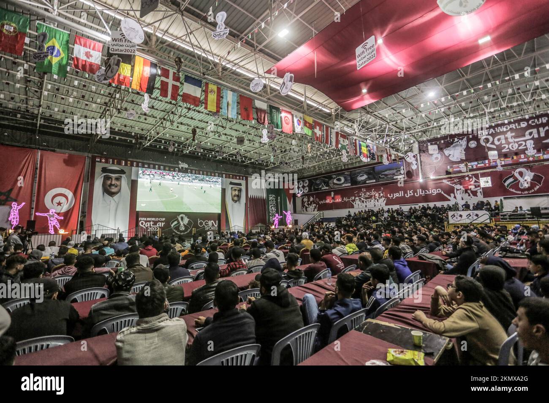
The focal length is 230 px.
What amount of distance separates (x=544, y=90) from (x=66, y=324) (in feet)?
60.8

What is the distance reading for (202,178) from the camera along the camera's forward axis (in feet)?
55.1

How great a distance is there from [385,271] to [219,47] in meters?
7.79

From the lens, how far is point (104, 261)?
4.03 m

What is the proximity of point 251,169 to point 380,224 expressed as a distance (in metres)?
11.8

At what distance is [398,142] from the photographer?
17250mm

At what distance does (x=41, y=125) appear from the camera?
12.1 meters

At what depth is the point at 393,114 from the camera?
12.6m

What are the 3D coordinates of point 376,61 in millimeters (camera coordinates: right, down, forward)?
(2553, -3530, 5867)

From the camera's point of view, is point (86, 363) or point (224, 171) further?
point (224, 171)

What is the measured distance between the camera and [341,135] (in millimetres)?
10969

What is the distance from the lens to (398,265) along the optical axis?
337 centimetres

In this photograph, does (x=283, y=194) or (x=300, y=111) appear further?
(x=283, y=194)

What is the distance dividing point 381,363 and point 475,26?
6.81 m

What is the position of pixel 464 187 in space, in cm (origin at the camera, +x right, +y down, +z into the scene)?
(1235, -89, 1515)

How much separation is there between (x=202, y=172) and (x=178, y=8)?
1218 cm

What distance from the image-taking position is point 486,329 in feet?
5.17

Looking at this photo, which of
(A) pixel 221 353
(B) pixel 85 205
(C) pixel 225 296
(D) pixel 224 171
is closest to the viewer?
(A) pixel 221 353

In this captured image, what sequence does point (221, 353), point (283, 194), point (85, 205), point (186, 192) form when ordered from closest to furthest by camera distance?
point (221, 353) → point (85, 205) → point (186, 192) → point (283, 194)

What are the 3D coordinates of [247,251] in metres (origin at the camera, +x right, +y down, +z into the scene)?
(-0.81, 1.50, 7.02)

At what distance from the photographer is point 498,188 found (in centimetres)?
1409

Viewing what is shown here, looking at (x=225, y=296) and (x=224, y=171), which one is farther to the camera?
(x=224, y=171)

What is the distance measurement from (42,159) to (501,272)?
16.1m
